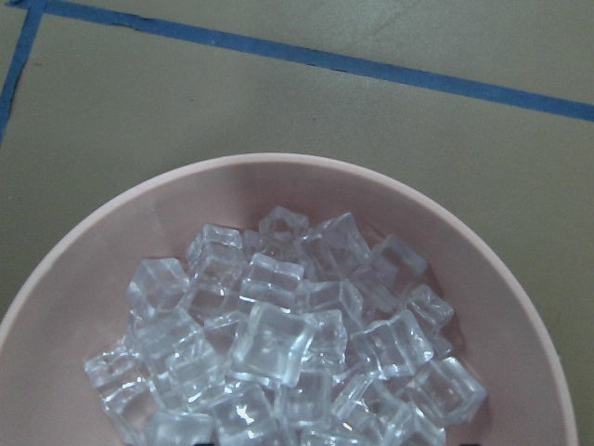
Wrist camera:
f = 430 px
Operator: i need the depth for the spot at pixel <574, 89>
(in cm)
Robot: 25.4 cm from the camera.
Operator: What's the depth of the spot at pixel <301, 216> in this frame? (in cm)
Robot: 19.7 cm.
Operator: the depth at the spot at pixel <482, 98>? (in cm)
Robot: The depth is 25.4 cm.
